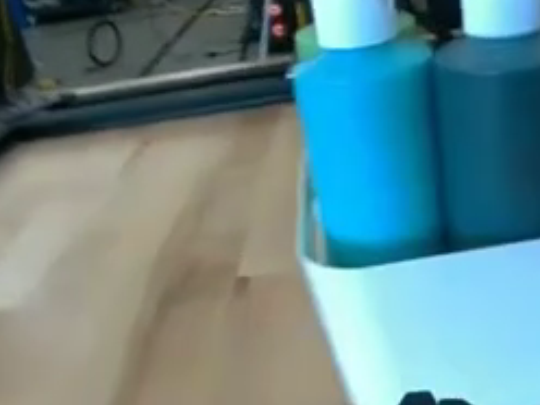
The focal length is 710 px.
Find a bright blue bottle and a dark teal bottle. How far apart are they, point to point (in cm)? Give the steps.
Bright blue bottle: at (362, 96), depth ≈ 22.9 cm
Dark teal bottle: at (508, 70), depth ≈ 21.3 cm
Gap in the image plane ≈ 4.4 cm
Depth gap = 22.9 − 21.3 = 1.6 cm
Straight-line distance = √(gap in the image plane² + depth gap²) = √(4.4² + 1.6²) = 4.7 cm
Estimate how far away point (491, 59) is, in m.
0.214
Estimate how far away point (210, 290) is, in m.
0.398
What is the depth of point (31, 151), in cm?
66.8
